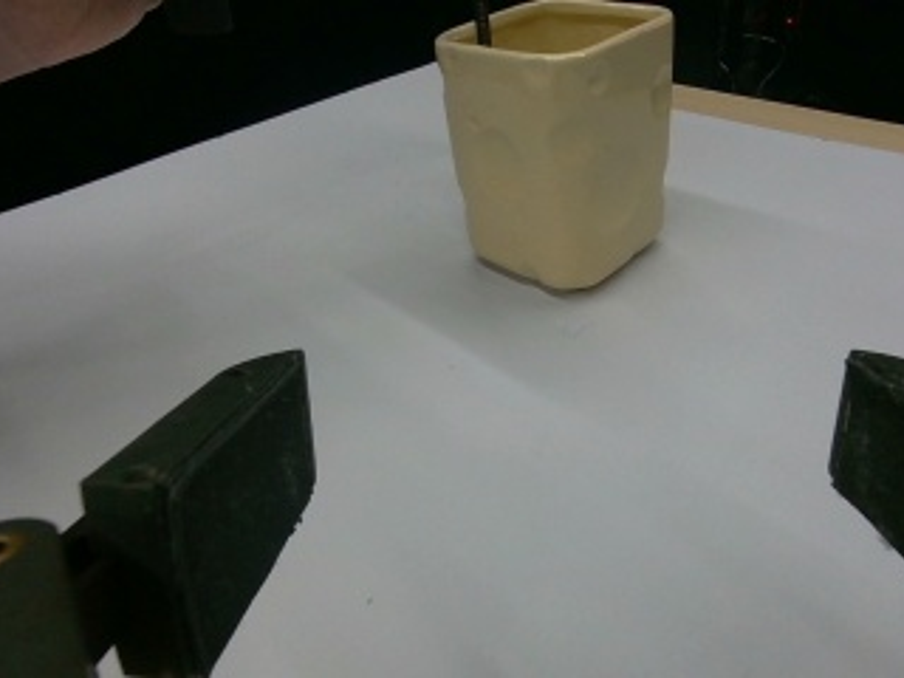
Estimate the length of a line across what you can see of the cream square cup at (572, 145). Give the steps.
True size ≈ 9.8 cm
Edges: (453, 145), (668, 145)
Size in pixels = 668 - 453 = 215 px
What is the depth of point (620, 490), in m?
0.204
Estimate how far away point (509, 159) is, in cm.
25.7
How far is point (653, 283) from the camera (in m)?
0.293
